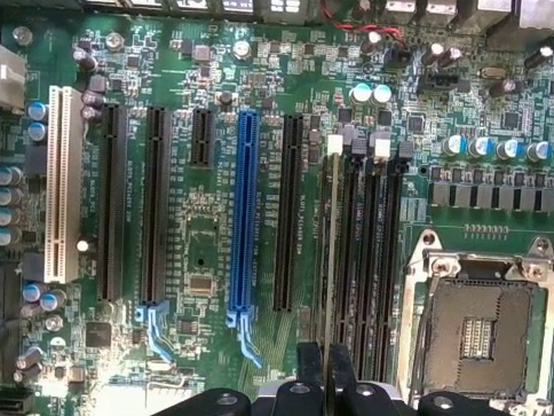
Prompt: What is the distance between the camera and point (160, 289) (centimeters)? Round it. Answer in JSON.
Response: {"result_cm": 20}

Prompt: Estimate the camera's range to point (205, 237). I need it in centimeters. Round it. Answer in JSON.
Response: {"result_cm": 21}

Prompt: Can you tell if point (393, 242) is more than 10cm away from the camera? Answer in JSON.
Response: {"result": true}

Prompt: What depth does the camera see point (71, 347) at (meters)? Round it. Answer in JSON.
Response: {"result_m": 0.21}

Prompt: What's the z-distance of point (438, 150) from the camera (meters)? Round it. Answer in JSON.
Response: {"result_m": 0.21}

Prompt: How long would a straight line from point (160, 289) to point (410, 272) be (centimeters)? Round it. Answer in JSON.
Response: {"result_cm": 12}

